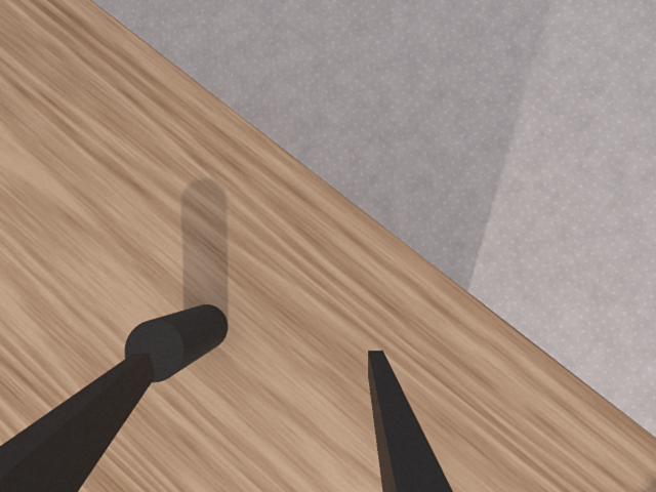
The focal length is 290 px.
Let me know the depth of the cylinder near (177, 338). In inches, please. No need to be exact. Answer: 8 inches
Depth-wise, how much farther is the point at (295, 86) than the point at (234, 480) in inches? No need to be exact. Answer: 34 inches
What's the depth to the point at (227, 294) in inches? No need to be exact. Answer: 11 inches
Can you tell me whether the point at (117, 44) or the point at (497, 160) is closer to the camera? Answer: the point at (117, 44)
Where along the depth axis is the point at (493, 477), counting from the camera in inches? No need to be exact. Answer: 10 inches
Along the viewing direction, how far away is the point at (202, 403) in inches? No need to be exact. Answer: 10 inches
